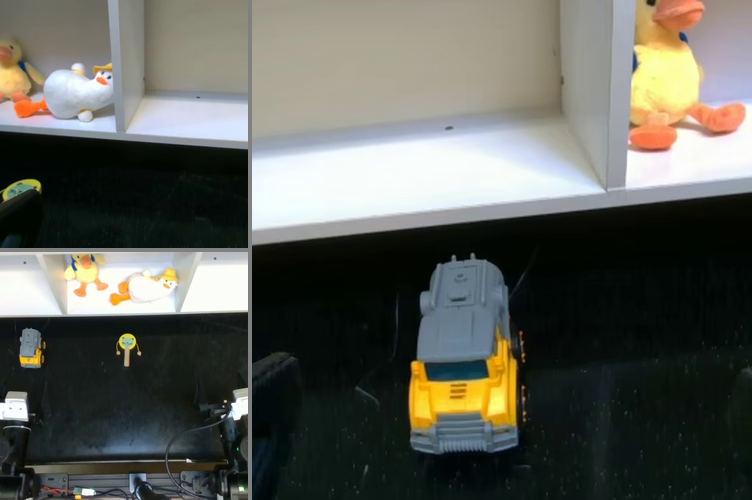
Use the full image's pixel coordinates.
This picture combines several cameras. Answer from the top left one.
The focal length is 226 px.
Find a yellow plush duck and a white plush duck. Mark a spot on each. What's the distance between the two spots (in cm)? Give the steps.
Yellow plush duck: at (3, 74), depth ≈ 41.5 cm
White plush duck: at (74, 93), depth ≈ 33.4 cm
Difference across the image ≈ 16.6 cm
Depth difference = 41.5 - 33.4 = 8.1 cm
Straight-line distance = √(difference across the image² + depth difference²) = √(16.6² + 8.1²) = 18.5 cm
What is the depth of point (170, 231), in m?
0.280
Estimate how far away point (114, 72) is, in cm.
29.1
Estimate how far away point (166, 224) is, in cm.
29.0
